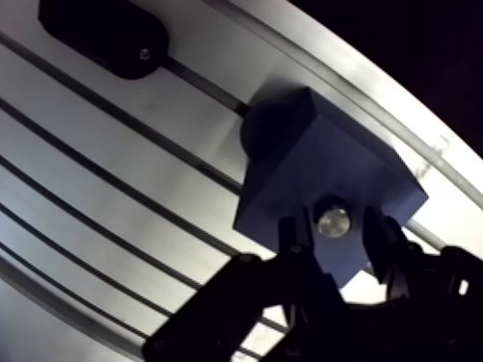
Question: Not the length, the width: how wide is the bolt? [millimetres]
Answer: roughly 17 mm

Question: Estimate depth: the bolt. [millimetres]
Answer: Roughly 178 mm from the viewpoint.

Question: How far from the camera would you say the blue block is? [millimetres]
Answer: Approximately 176 mm.

